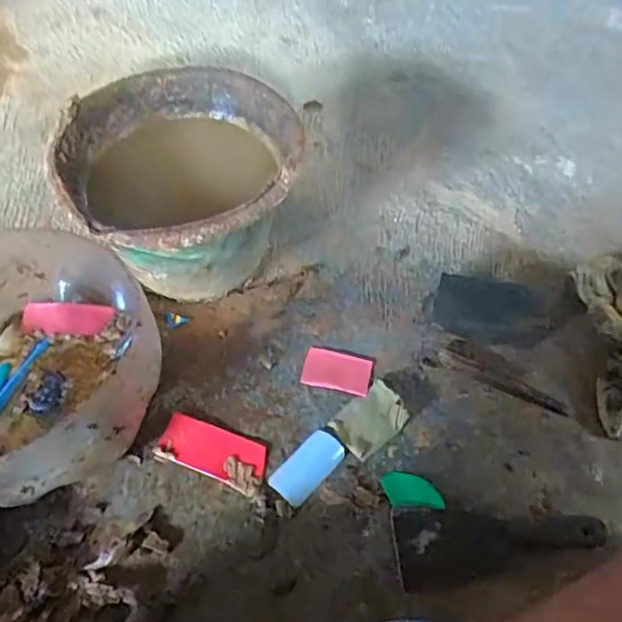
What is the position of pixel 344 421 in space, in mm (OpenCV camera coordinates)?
(34, 113, 600)

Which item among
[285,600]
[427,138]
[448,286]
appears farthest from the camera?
[427,138]

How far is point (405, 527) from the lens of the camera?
21.23 inches

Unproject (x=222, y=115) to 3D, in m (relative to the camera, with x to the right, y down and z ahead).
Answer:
(-0.107, -0.237, 0.711)

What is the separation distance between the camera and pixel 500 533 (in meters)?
0.533

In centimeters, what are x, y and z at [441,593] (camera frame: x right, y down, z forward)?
(11.3, 24.5, 50.7)

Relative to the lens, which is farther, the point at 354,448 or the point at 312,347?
the point at 312,347

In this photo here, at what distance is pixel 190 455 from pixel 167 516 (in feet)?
0.199

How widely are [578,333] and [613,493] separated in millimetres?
169

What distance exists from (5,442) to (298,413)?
28.6 centimetres

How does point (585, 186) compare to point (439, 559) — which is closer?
point (439, 559)

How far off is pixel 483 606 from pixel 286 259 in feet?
1.402

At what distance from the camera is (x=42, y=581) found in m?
0.500

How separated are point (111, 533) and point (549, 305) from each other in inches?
20.24

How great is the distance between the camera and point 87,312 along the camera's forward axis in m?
0.632

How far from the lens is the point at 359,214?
783mm

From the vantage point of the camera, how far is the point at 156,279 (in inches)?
25.15

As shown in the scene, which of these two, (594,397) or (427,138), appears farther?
(427,138)

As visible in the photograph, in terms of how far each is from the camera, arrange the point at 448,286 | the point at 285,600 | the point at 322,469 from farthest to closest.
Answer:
the point at 448,286 > the point at 322,469 > the point at 285,600

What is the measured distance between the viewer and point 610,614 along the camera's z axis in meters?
0.336

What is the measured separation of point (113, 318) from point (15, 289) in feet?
0.349

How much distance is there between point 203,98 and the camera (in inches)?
27.87

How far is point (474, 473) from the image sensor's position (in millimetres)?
568
